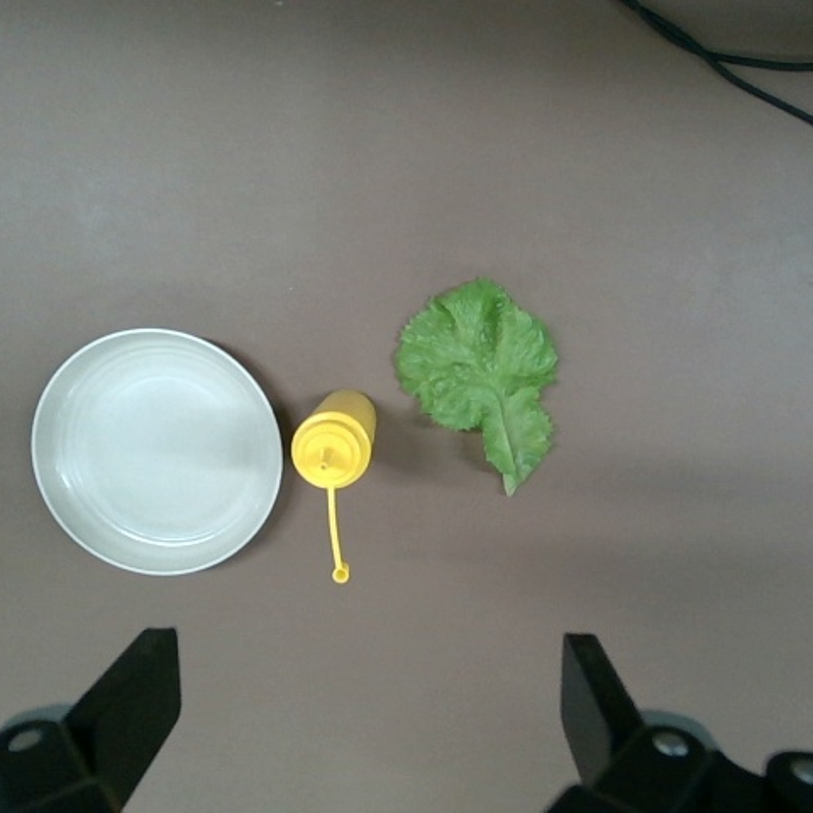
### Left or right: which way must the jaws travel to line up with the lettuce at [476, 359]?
right

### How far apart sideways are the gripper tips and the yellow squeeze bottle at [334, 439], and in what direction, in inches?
left: 1.4

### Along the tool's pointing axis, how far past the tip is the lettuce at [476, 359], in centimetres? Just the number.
35.7

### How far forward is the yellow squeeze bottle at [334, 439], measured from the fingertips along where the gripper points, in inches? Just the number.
8.7

